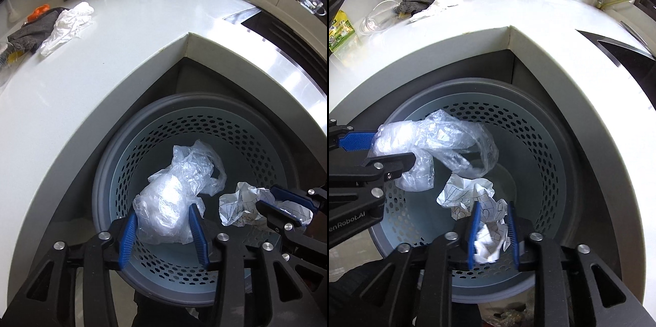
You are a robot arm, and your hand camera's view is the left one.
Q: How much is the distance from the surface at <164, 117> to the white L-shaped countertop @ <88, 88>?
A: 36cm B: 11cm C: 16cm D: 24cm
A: B
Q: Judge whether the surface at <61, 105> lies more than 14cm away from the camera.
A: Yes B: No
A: B
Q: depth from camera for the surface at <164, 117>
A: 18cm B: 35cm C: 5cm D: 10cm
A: A
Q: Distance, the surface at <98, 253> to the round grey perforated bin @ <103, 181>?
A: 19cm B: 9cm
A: B
